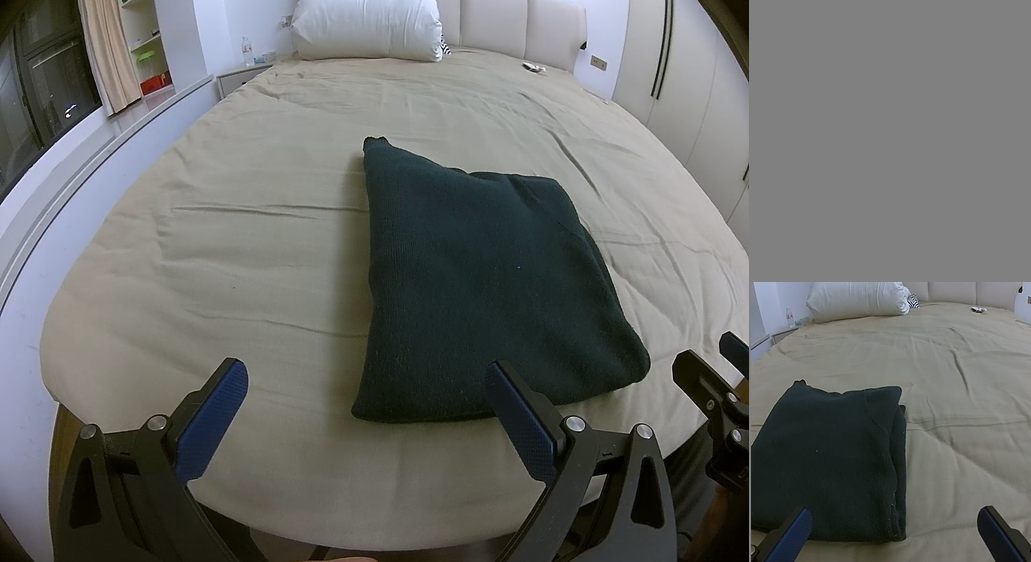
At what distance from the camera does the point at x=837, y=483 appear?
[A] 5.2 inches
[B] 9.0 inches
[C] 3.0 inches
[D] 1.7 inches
B

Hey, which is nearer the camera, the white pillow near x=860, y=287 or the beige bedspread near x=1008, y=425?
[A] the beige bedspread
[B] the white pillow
A

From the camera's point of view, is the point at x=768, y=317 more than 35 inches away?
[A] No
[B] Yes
B

